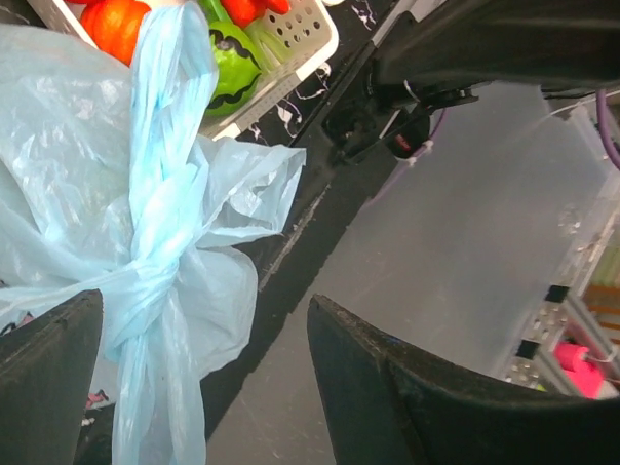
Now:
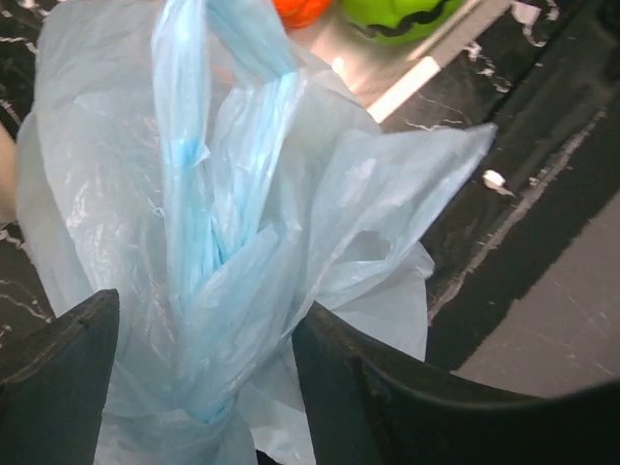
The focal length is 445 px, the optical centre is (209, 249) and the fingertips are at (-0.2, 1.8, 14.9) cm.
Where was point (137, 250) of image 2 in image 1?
[74, 188]
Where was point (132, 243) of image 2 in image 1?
[70, 183]
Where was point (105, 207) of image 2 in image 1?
[49, 155]
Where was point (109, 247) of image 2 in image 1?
[53, 183]
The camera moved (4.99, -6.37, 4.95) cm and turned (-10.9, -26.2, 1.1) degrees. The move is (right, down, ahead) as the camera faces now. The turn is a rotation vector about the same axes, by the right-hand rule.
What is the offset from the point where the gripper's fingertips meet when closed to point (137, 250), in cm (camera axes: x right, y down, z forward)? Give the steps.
Same point in image 1: (74, 188)
Lens distortion: small
Without the rotation = (74, 188) rotated by (10.9, 26.2, -1.1) degrees = (279, 101)
Disparity in y = 101 − 250 = -149 px
Pixels from centre = 101 − 249 = -148 px
Depth = (focal length × move down − pixels from centre × move ahead) ÷ disparity = (445 × (-6.37) − (-148) × 4.95) ÷ (-149) = (-2834.65 − (-732.6)) ÷ (-149) = -2102.05 ÷ (-149) = 14.1 cm
Right of the camera = (x − centre x) × depth ÷ focal length = (137 − 209) × 14.1 ÷ 445 = -2.3 cm
Down from the camera = (y − centre y) × depth ÷ focal length = (250 − 249) × 14.1 ÷ 445 = 0.0 cm
Offset = (right, down, depth) − fingertips = (-2.3, 0.0, 14.1) − (-0.2, 1.8, 14.9) = (-2.1, -1.8, -0.8) cm
Between the fingers? maybe
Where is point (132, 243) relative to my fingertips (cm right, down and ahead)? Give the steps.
Same point in image 1: (70, 183)
Lens distortion: small
Without the rotation = (70, 183) rotated by (10.9, 26.2, -1.1) degrees = (275, 96)
Disparity in y = 96 − 243 = -147 px
Pixels from centre = 96 − 249 = -153 px
Depth = (focal length × move down − pixels from centre × move ahead) ÷ disparity = (445 × (-6.37) − (-153) × 4.95) ÷ (-147) = (-2834.65 − (-757.35)) ÷ (-147) = -2077.3 ÷ (-147) = 14.1 cm
Right of the camera = (x − centre x) × depth ÷ focal length = (132 − 209) × 14.1 ÷ 445 = -2.4 cm
Down from the camera = (y − centre y) × depth ÷ focal length = (243 − 249) × 14.1 ÷ 445 = -0.2 cm
Offset = (right, down, depth) − fingertips = (-2.4, -0.2, 14.1) − (-0.2, 1.8, 14.9) = (-2.2, -2.0, -0.8) cm
Between the fingers? no
